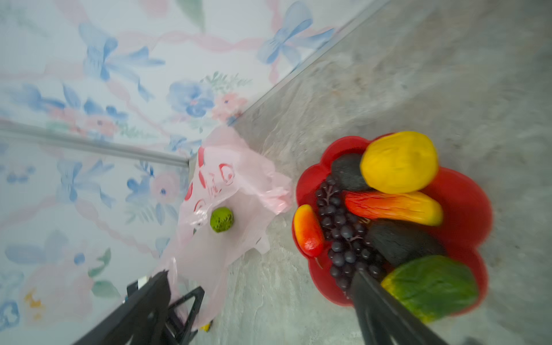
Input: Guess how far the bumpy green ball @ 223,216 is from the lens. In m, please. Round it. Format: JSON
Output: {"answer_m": 0.56}
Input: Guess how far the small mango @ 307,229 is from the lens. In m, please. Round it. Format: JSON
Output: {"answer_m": 0.32}
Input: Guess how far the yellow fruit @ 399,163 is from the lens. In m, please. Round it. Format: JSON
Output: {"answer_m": 0.22}
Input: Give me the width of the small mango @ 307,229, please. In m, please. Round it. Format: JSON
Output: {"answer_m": 0.04}
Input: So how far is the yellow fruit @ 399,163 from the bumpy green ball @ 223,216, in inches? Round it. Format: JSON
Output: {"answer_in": 18}
